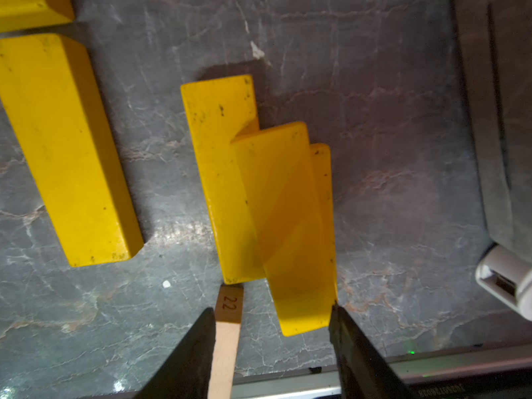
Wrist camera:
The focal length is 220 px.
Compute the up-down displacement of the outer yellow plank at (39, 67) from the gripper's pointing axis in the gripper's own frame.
up 0.091 metres

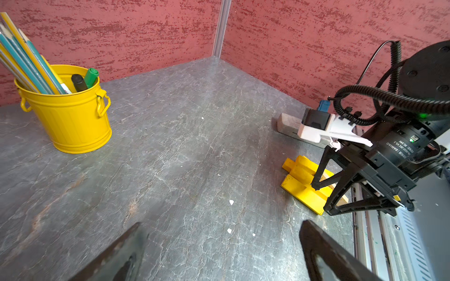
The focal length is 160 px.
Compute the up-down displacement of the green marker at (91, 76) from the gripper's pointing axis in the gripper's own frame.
up 0.057 metres

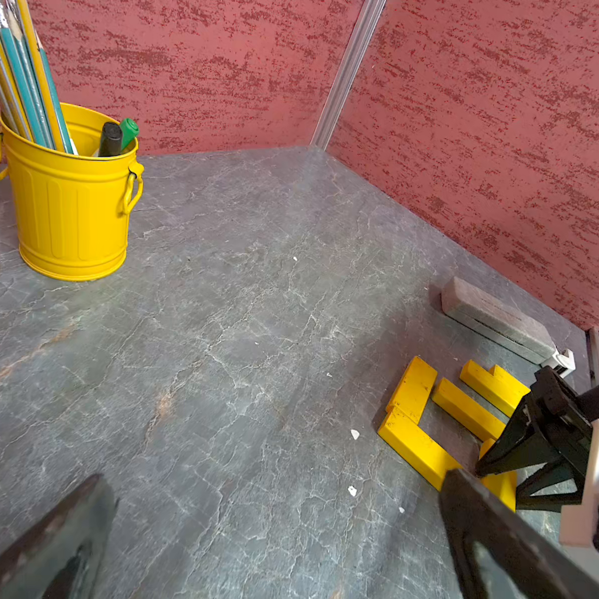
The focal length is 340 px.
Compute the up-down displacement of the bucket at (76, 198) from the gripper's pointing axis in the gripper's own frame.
up 0.033 metres

